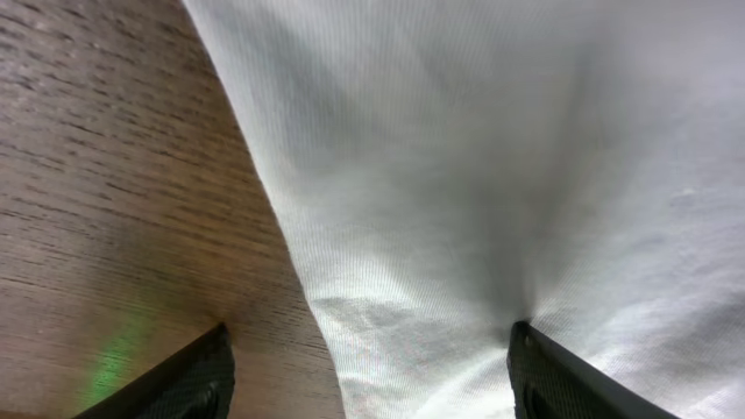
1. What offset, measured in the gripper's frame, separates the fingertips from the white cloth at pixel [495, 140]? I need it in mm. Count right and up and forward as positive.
21, 55, -9
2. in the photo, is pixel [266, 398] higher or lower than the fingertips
lower
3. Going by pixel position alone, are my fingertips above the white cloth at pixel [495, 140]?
no
